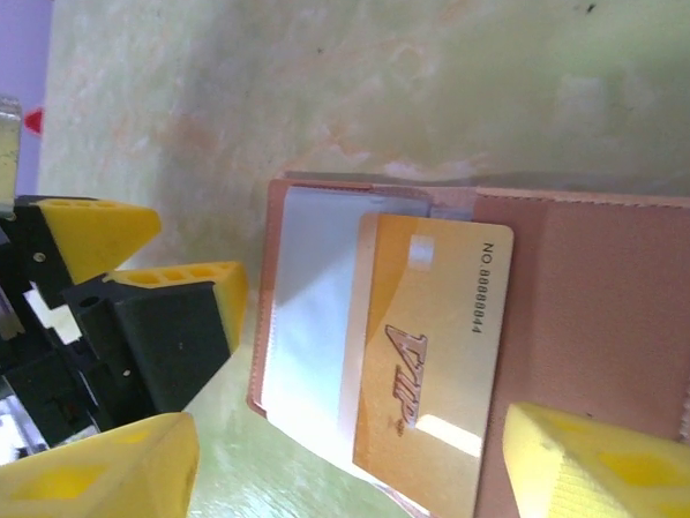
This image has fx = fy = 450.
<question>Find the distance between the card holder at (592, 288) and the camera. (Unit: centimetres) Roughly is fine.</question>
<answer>The depth is 11 centimetres.</answer>
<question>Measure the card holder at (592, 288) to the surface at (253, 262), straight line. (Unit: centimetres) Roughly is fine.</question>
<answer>It's about 15 centimetres.</answer>
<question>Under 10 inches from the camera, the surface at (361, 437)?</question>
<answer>yes</answer>
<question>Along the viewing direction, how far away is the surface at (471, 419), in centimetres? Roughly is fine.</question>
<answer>Depth: 13 centimetres.</answer>
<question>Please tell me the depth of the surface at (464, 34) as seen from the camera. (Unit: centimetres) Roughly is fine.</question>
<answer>Roughly 14 centimetres from the viewpoint.</answer>
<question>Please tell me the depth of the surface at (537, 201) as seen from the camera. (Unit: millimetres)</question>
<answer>That's 121 millimetres.</answer>
